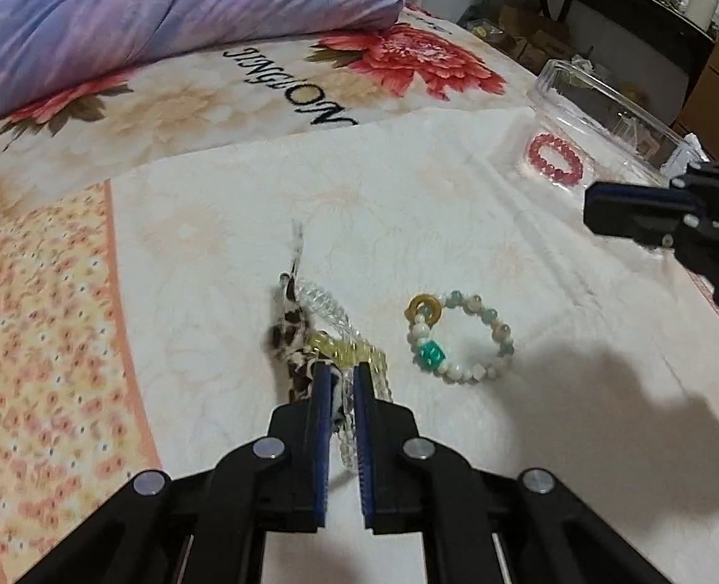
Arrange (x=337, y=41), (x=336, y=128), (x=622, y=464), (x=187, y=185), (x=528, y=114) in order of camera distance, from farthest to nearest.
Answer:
(x=337, y=41) > (x=528, y=114) > (x=336, y=128) > (x=187, y=185) > (x=622, y=464)

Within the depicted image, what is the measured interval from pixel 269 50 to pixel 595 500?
0.567 metres

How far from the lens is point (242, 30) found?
0.404 metres

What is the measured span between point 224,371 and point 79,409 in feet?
0.276

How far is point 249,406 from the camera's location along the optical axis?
6.99 inches

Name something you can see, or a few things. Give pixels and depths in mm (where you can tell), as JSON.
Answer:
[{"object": "leopard-print fabric ribbon", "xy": [295, 335]}, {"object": "amber ring", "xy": [459, 335]}, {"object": "lilac-blue quilted pillow", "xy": [126, 4], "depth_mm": 296}]

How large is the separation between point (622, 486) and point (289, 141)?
342 millimetres

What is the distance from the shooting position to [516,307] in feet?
0.779

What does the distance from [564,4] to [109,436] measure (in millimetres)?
2413

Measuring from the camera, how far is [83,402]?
0.509 feet

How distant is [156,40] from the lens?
1.158 ft

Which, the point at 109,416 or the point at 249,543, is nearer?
the point at 249,543

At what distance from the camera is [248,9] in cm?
37.7

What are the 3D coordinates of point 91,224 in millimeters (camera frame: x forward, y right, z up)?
(209, -180, 45)

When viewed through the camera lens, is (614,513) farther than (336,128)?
No

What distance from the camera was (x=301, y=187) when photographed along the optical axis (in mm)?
261

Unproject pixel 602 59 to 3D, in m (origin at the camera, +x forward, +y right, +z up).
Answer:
(1.401, 1.269, 1.180)

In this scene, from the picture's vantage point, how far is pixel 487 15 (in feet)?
4.632
